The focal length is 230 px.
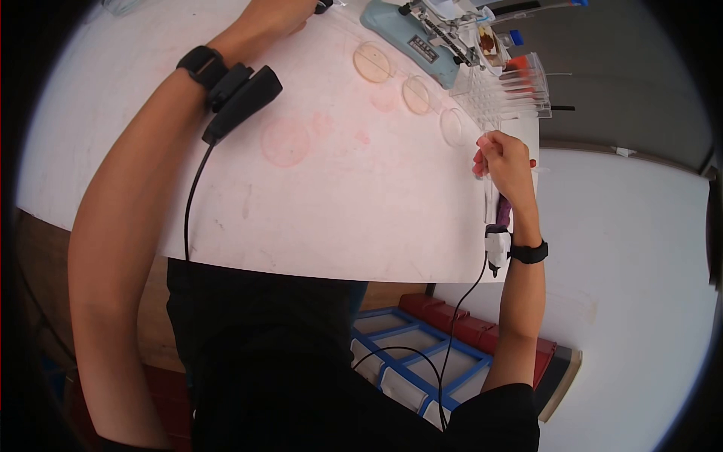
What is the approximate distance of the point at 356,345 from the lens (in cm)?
96.0

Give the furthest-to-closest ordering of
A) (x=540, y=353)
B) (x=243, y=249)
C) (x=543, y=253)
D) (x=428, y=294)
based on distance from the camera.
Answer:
(x=428, y=294), (x=540, y=353), (x=543, y=253), (x=243, y=249)

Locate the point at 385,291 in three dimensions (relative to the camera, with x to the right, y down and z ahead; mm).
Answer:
(87, 375, 1423)

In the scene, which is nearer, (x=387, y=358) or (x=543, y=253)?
(x=543, y=253)

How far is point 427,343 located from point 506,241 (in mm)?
916

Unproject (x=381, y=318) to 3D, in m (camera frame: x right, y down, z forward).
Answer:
(0.054, 0.493, 1.251)

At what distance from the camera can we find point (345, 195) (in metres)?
0.25

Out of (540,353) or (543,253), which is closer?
(543,253)

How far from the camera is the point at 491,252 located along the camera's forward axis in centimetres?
32.2

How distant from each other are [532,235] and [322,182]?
28.2 centimetres

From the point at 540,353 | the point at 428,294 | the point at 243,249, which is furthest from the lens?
the point at 428,294

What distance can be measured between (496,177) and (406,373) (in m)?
0.79

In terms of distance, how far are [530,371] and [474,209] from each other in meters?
0.33

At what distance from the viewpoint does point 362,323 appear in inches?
46.40

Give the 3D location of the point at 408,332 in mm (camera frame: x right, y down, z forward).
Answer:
(197, 538, 1144)

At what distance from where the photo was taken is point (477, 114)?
388mm

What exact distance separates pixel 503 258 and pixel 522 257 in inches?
1.23

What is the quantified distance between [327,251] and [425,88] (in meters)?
0.28

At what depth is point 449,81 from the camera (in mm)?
310

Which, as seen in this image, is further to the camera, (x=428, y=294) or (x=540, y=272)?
(x=428, y=294)

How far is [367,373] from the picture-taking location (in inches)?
35.28

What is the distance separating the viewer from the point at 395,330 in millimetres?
1146

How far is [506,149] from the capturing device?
263 millimetres
